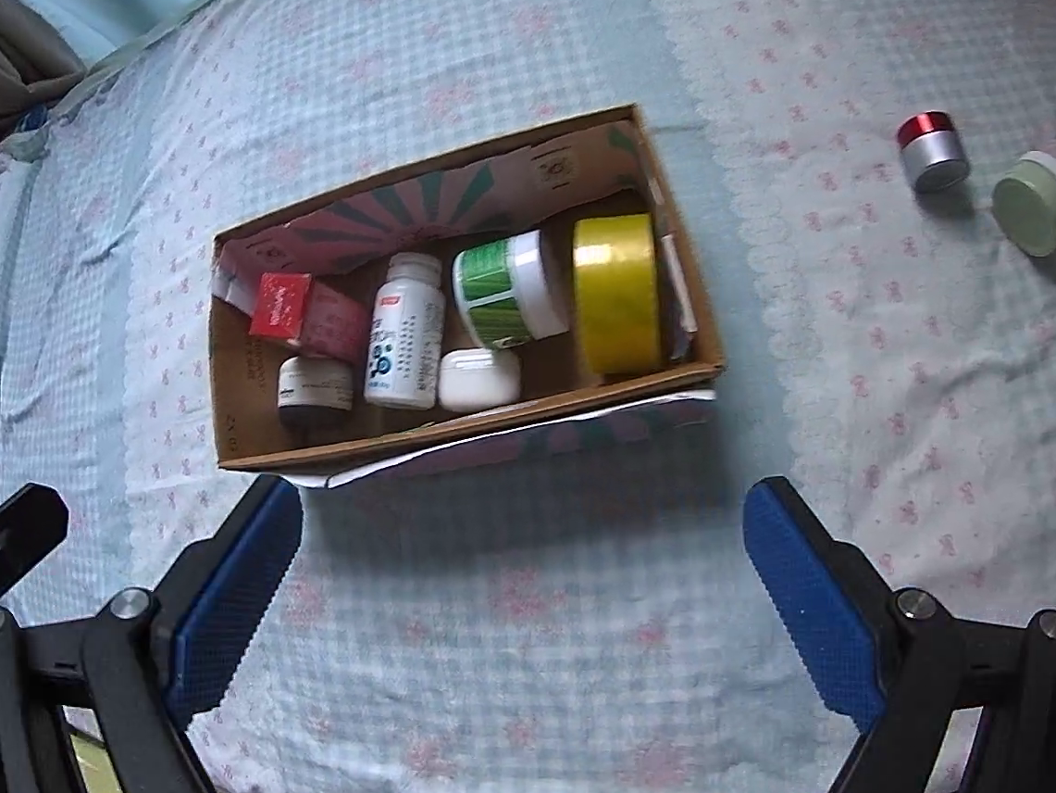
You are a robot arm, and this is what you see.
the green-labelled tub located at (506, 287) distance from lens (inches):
13.4
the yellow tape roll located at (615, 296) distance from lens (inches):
11.7
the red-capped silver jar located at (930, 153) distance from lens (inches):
12.1
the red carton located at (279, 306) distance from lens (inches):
13.2
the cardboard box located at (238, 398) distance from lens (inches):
14.3
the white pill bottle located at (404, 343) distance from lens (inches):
14.7
